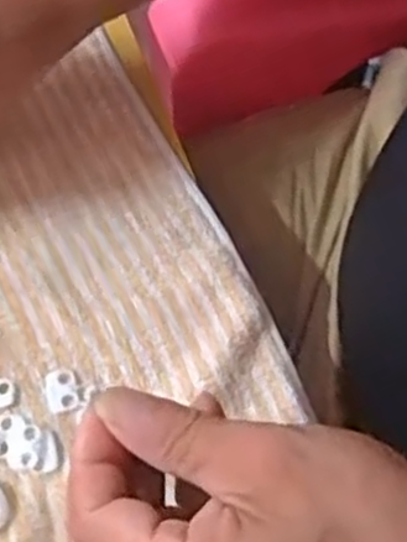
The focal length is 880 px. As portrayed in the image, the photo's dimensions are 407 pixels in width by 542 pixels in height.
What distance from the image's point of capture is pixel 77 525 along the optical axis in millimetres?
276

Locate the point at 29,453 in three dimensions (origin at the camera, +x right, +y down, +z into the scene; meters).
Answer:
(-0.070, 0.074, 0.359)

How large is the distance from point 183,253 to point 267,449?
0.468 feet

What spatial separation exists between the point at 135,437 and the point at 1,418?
9.9 cm

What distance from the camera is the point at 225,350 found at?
1.217 ft

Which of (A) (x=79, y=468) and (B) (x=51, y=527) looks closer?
(A) (x=79, y=468)

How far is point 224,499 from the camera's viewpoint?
26.9 cm

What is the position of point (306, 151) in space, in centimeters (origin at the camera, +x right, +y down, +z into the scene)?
(5.6, -6.5, 47.6)

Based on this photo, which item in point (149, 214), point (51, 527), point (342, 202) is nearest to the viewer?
point (51, 527)

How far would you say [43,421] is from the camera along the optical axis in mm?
366

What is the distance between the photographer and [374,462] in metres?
0.27

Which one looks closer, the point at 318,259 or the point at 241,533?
the point at 241,533

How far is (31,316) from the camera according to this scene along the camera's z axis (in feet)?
1.28

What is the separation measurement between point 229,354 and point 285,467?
0.11 meters

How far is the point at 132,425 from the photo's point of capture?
0.29 metres

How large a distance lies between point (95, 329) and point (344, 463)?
0.15 m

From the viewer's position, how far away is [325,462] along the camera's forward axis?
0.26m

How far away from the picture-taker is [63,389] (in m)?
0.37

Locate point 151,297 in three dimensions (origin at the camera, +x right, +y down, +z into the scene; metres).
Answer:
(-0.023, 0.012, 0.387)

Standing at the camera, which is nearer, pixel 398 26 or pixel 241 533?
pixel 241 533

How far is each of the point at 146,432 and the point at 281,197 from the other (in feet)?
0.71

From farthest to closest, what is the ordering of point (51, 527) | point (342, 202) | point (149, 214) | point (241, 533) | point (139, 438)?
point (342, 202) > point (149, 214) > point (51, 527) > point (139, 438) > point (241, 533)

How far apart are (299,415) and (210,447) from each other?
0.09 meters
